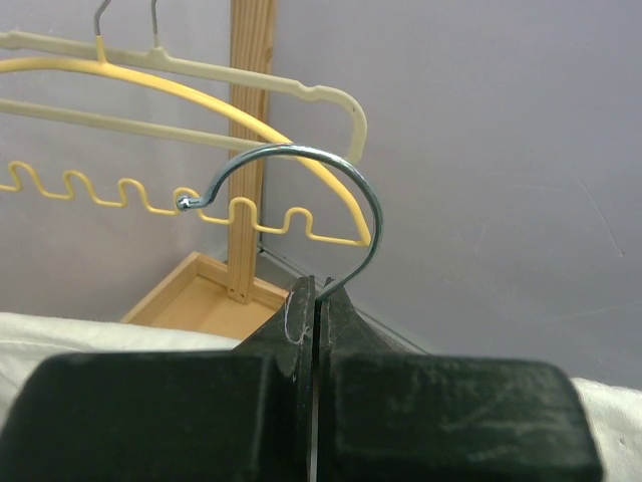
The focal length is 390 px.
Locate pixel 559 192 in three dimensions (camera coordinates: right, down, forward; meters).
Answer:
(0.300, -0.064, 0.491)

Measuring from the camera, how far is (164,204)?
0.655m

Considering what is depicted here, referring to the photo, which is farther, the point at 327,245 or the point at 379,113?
the point at 327,245

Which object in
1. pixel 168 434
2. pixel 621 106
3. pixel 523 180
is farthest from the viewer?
pixel 523 180

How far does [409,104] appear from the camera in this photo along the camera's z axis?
55.2cm

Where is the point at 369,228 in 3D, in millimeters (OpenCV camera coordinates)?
(87, -26, 707)

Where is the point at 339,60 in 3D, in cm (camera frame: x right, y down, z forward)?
(2.7, -27.1, 58.2)

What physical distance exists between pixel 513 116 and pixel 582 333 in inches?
13.00

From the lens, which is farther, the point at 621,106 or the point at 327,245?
the point at 327,245

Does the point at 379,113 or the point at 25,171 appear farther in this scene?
the point at 379,113

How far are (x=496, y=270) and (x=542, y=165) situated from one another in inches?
6.95

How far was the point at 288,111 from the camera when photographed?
687 millimetres

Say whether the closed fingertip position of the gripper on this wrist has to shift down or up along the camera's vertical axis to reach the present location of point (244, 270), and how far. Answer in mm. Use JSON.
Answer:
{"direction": "down", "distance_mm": 30}

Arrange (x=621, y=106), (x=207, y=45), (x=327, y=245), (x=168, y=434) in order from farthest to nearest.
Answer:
1. (x=327, y=245)
2. (x=207, y=45)
3. (x=621, y=106)
4. (x=168, y=434)

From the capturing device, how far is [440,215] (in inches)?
23.90

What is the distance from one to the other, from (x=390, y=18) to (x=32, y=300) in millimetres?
616

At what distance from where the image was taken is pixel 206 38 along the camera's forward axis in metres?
0.573

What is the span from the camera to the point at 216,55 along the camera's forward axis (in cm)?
60.2

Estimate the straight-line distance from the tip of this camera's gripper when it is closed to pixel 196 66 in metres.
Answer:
0.237

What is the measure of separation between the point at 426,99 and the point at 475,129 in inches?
3.04

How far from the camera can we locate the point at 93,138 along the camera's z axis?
1.655 feet

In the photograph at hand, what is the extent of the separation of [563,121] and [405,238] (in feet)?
0.953

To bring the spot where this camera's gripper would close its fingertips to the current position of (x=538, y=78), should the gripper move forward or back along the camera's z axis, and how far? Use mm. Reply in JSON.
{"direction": "forward", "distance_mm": 297}

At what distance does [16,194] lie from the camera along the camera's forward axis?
459mm

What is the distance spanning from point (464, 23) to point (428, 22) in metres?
0.045

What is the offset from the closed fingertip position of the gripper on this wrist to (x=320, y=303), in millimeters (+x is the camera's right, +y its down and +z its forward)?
(2, 1, -31)

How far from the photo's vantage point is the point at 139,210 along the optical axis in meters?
0.621
